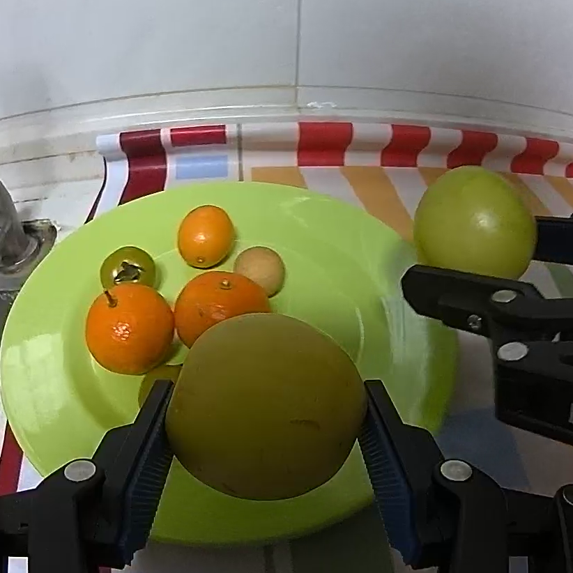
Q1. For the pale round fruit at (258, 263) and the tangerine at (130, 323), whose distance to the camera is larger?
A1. the pale round fruit

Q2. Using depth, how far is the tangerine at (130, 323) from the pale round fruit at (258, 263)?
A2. ~0.071 m

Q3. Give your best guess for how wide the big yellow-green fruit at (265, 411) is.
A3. ~0.043 m

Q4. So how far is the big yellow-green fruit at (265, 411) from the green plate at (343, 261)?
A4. ~0.159 m

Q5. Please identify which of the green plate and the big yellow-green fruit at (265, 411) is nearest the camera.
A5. the big yellow-green fruit

